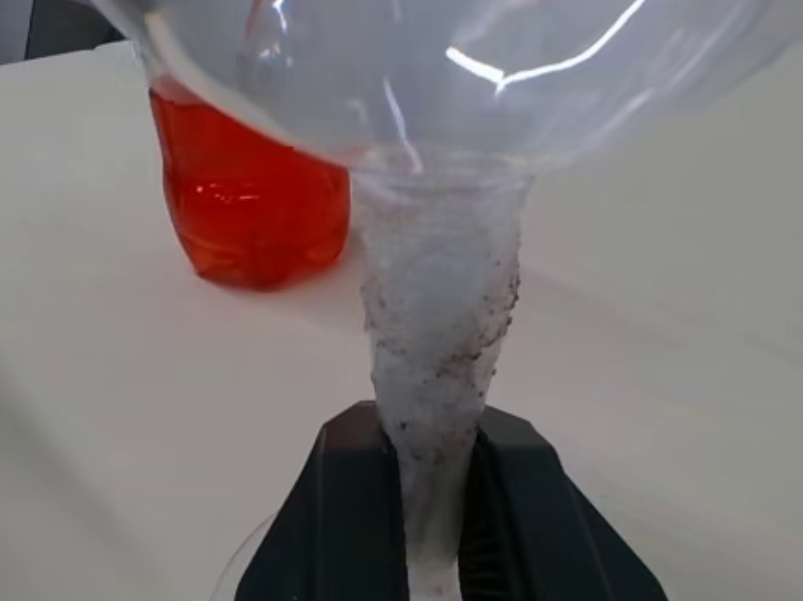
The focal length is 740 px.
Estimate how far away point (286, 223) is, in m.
0.250
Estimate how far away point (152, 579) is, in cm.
16.9
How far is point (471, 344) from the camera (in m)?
0.072
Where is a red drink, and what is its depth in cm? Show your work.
Location: (260, 210)
Endpoints: (164, 166), (337, 256)
Span in pixels = √((337 − 164)² + (256 − 166)²) = 195 px
Physical span ≈ 6.7 cm
Distance = focal length × physical span ÷ span in pixels = 740 × 6.7 ÷ 195 = 25.4 cm
